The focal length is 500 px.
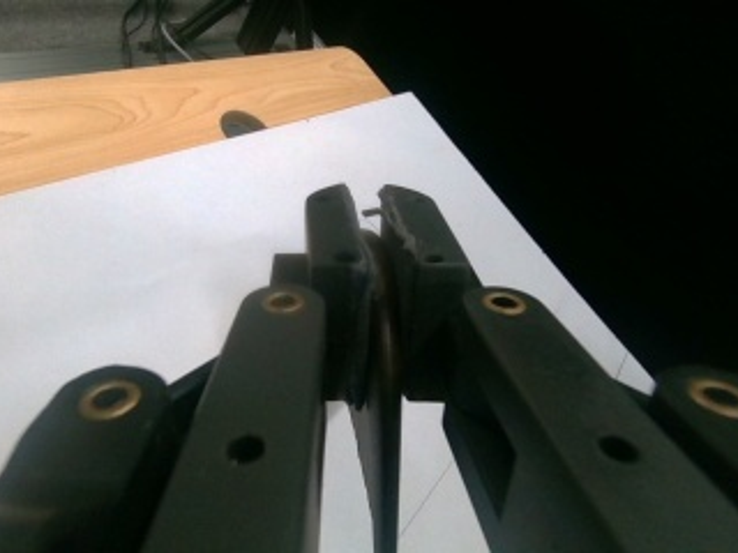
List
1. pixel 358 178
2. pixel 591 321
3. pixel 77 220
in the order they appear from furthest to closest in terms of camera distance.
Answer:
1. pixel 591 321
2. pixel 358 178
3. pixel 77 220

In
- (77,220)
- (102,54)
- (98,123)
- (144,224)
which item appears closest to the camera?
(77,220)

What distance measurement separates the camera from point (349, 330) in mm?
92

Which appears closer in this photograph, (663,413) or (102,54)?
(663,413)

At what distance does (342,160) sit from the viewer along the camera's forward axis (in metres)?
0.463

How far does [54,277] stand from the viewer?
0.262 m

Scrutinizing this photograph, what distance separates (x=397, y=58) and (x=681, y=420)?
1.329 metres

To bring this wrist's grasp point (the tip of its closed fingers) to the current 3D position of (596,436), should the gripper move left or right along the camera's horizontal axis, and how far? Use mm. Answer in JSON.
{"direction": "right", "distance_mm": 28}

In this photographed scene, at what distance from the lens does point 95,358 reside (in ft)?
0.836

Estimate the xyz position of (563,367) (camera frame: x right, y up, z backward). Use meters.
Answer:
(0.026, -0.012, -0.068)

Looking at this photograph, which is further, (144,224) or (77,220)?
(144,224)

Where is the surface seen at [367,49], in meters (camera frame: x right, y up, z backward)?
(-0.004, 0.587, -1.292)

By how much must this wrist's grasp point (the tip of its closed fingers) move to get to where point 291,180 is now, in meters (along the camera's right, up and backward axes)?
(-0.061, 0.074, -0.302)

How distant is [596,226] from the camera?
1.194 meters

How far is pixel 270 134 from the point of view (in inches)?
16.72

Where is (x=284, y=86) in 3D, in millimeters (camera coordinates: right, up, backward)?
(-86, 192, -501)

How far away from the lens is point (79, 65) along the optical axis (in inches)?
43.19

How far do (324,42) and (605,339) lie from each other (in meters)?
1.113

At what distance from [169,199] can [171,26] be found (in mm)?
1179

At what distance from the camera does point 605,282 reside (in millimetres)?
1236

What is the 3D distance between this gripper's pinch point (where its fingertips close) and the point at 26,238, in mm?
244

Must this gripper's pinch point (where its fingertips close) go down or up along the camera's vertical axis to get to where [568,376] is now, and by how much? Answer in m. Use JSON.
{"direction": "down", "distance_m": 0.017}

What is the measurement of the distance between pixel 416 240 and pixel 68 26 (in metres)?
1.396

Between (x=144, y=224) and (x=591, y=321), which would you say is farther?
(x=591, y=321)

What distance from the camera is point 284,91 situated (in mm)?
498

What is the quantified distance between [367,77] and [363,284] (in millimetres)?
573

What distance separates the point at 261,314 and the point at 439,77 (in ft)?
4.161
